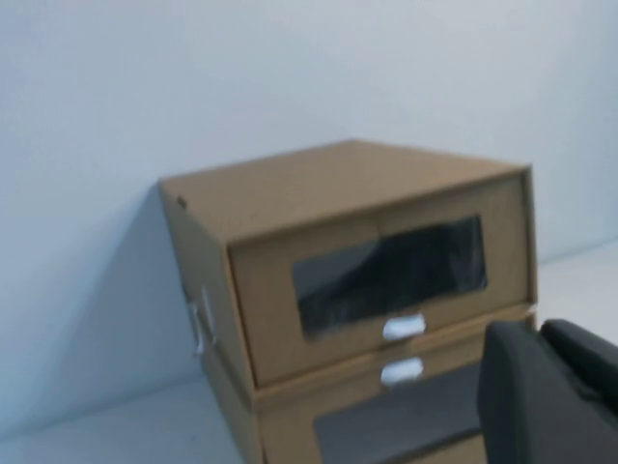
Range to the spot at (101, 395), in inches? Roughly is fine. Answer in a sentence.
Along the camera's viewing axis, the spot at (101, 395) is 28 in out.
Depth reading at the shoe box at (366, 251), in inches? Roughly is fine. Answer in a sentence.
From the viewpoint of this photo, the shoe box at (366, 251) is 18 in away.
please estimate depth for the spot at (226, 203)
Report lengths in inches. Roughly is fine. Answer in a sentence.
From where the picture was taken, the spot at (226, 203) is about 20 in away.
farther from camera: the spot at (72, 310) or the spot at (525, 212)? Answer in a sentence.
Of the spot at (72, 310) and the spot at (525, 212), the more distant from the viewpoint is the spot at (72, 310).
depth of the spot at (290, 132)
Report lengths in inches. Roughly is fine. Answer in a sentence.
The camera's distance to the spot at (290, 132) comes out to 28 in.
